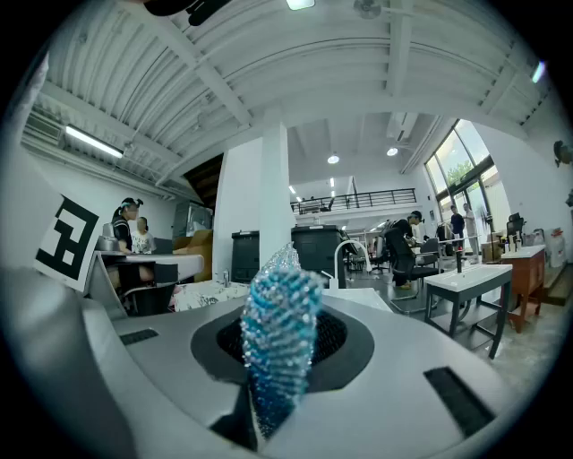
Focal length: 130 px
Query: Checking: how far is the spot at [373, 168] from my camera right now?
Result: The estimated depth of the spot at [373, 168] from the camera is 16.1 feet.
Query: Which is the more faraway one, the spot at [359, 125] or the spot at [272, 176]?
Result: Looking at the spot at [359, 125] and the spot at [272, 176], the one further back is the spot at [359, 125].
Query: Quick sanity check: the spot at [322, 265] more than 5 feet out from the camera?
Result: Nope
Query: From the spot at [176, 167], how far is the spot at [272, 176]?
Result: The straight-line distance between the spot at [176, 167] and the spot at [272, 176] is 7.5 feet.
